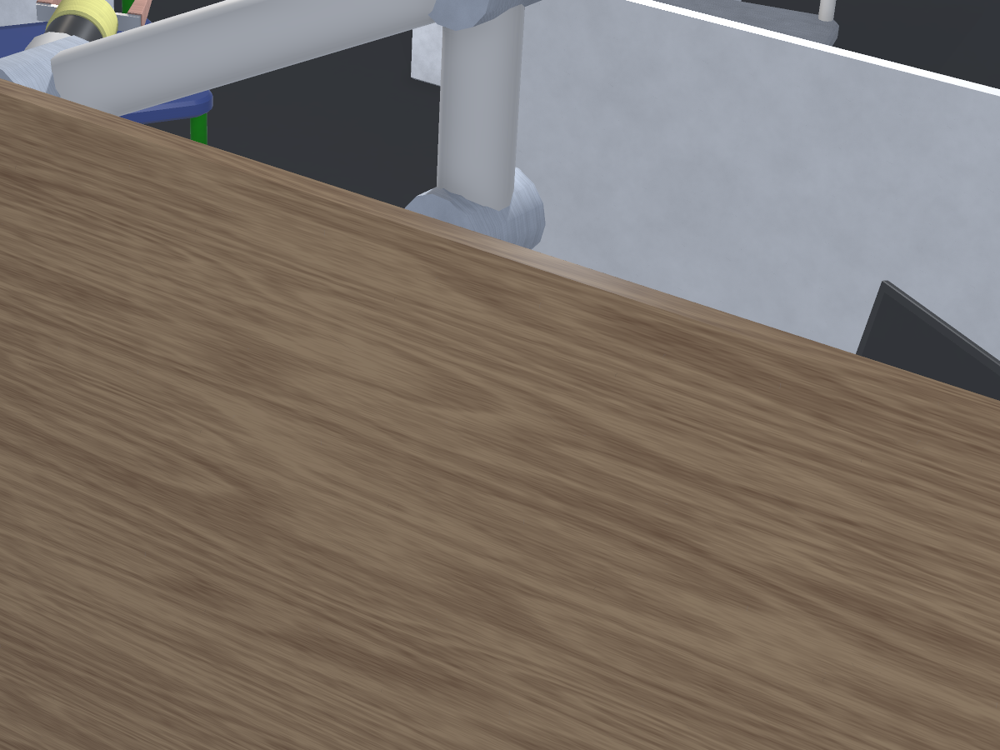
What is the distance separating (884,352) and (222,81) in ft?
2.313

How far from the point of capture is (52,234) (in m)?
1.492

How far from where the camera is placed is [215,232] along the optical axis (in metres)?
1.404

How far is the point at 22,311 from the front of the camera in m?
1.546

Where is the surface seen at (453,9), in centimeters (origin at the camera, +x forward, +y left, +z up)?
(192.9, 4.4, 34.7)

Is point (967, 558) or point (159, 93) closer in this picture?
point (967, 558)

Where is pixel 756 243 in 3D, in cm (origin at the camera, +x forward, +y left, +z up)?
(253.5, -32.0, 16.4)

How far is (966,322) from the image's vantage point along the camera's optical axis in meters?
2.428

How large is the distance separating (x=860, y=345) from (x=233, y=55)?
68.1 cm

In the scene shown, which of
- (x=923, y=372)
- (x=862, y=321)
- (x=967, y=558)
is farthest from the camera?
(x=862, y=321)

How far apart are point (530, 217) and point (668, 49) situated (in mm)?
494

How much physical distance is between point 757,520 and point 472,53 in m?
0.826

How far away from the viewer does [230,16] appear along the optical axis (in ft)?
6.495

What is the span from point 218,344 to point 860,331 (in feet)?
4.073

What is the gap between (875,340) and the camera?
200.4cm

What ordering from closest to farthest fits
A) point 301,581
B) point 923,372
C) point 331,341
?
point 331,341 < point 301,581 < point 923,372

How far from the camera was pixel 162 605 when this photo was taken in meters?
1.605

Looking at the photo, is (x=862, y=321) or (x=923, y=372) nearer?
(x=923, y=372)

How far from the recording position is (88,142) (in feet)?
4.698

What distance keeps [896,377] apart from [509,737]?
44.4 centimetres

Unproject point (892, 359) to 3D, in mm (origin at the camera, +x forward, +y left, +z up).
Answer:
(1984, -383, 15)

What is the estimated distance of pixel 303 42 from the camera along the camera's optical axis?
197.3 cm
